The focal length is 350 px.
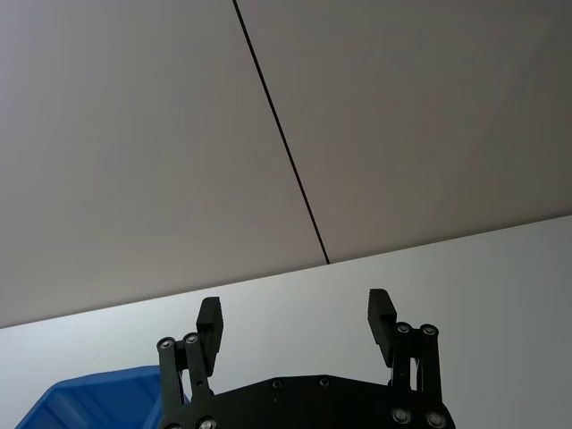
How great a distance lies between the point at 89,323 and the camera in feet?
2.171

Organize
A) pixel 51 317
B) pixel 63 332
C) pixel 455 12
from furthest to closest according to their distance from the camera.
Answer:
pixel 51 317
pixel 63 332
pixel 455 12

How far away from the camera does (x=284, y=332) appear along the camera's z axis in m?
0.464

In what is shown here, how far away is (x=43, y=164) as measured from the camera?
0.579 meters

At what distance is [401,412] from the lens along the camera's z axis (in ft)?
0.330

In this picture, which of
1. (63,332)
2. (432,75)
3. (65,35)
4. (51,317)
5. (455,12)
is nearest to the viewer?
(455,12)

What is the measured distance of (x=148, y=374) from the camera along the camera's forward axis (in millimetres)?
366

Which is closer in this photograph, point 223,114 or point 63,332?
point 223,114

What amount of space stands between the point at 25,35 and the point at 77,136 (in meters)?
0.145

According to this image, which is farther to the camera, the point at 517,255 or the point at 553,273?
the point at 517,255

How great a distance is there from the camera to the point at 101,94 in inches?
19.92

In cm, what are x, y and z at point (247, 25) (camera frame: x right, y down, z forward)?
(-4.5, -23.5, 43.3)

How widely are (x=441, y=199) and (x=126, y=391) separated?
0.463 meters

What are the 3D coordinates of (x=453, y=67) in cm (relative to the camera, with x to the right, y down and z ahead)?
(20.1, -17.5, 41.3)

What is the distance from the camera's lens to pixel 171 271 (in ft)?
2.109

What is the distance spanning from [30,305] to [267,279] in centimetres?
54.9

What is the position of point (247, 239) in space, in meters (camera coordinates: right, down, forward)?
(-0.061, 0.040, 0.583)

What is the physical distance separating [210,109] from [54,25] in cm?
23.4

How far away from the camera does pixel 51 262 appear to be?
0.681 metres

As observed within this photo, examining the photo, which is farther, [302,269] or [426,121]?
[302,269]

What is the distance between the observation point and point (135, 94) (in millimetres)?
498

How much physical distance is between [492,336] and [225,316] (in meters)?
0.356

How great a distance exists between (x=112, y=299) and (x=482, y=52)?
736 millimetres
